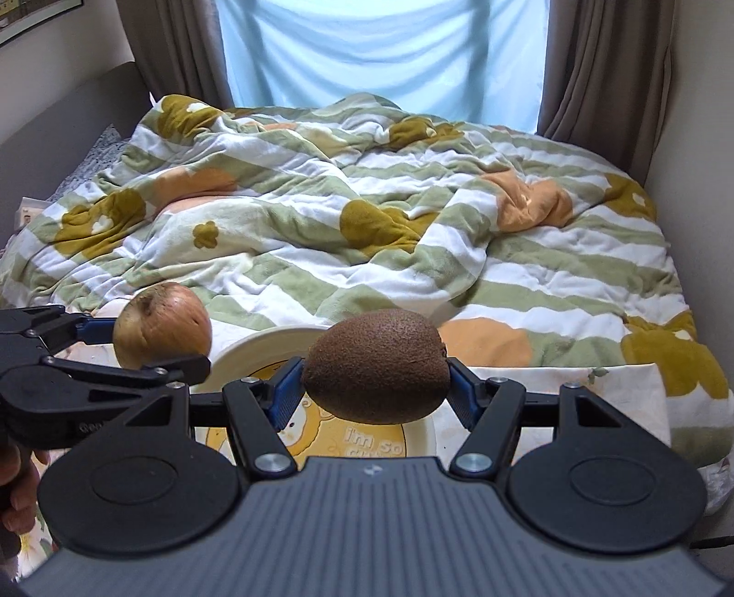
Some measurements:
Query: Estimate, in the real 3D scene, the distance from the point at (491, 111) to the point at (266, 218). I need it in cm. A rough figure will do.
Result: My estimate is 102cm.
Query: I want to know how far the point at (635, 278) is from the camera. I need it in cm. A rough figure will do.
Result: I'd say 54cm.
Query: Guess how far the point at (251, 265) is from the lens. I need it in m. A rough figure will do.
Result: It's about 0.65m away.
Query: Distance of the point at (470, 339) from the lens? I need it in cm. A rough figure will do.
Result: About 46cm.
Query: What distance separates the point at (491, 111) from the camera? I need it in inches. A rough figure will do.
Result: About 46in from the camera.
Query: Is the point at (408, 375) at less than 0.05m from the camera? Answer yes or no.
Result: No
